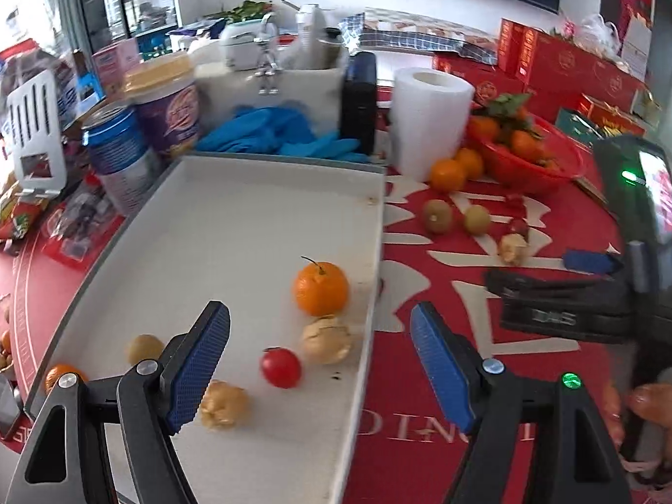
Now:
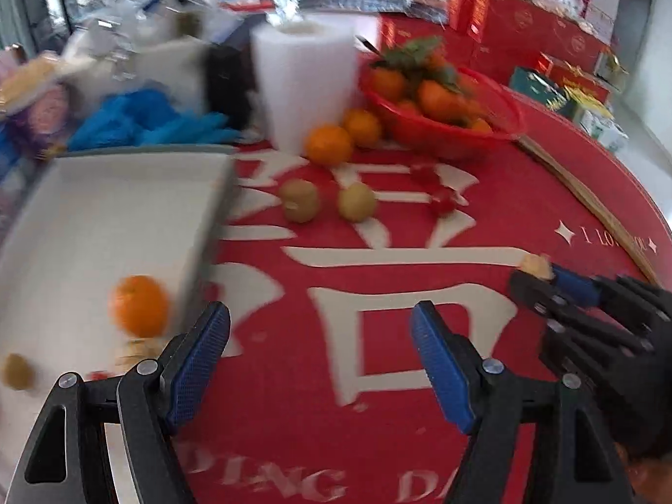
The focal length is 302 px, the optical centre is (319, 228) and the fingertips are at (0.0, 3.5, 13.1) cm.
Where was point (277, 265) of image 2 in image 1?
[423, 263]
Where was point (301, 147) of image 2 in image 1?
[425, 175]
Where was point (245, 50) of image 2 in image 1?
[377, 87]
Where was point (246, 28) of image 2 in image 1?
[368, 67]
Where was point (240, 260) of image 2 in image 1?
[394, 259]
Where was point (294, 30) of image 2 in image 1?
[421, 76]
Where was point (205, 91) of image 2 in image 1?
[339, 117]
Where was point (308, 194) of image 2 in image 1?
[445, 210]
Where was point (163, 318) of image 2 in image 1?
[346, 300]
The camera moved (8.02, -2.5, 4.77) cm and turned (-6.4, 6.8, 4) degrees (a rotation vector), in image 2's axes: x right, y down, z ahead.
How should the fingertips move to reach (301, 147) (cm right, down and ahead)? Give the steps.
In image 1: (425, 175)
Lens distortion: too large to triangulate
Depth ≈ 24.1 cm
Right of the camera = (x - centre x) * depth / focal length = (301 - 319) * 24.1 / 302 = -1.4 cm
Down from the camera = (y - centre y) * depth / focal length = (147 - 228) * 24.1 / 302 = -6.5 cm
From the fingertips = (right, down, depth) - fingertips = (-1.4, -6.5, 24.1) - (0.0, 3.5, 13.1) = (-1.4, -10.0, 11.0) cm
Between the fingers? no
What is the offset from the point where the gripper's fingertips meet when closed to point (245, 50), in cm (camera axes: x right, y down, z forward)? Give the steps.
In image 1: (377, 87)
Lens distortion: too large to triangulate
Depth ≈ 21.9 cm
Right of the camera ≈ -6.3 cm
Down from the camera ≈ -15.1 cm
From the fingertips = (right, down, depth) - fingertips = (-6.3, -15.1, 21.9) - (0.0, 3.5, 13.1) = (-6.3, -18.6, 8.8) cm
Between the fingers? no
